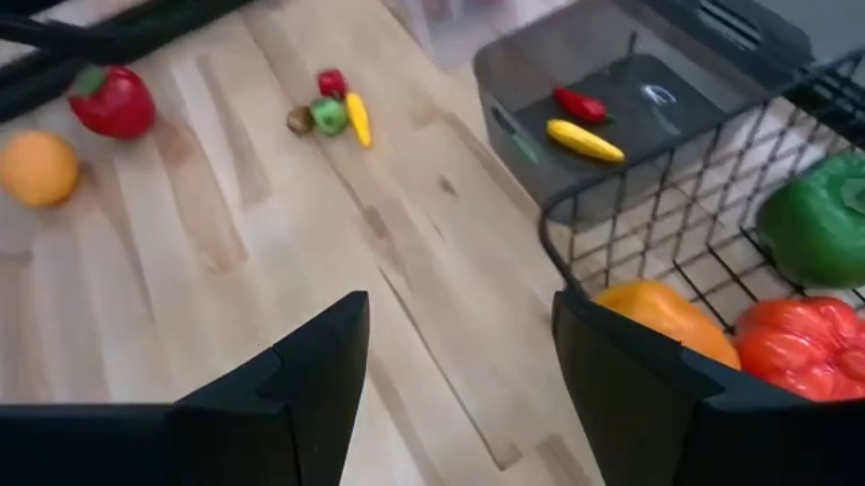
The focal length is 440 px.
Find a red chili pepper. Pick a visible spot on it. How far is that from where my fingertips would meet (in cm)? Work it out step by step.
Where the fingertips would meet: at (472, 315), depth ≈ 10.9 cm
Red chili pepper: at (584, 107), depth ≈ 36.6 cm
Forward = object depth − fingertip depth = 36.6 − 10.9 = 25.7 cm
Right of the fingertips ≈ 11.9 cm
Down from the fingertips ≈ -13.0 cm
Straight-line distance = √(forward² + right² + down²) = √(25.7² + 11.9² + (-13.0)²) = 31.2 cm
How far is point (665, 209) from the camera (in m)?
0.33
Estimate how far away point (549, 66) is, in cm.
36.8
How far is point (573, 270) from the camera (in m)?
0.32
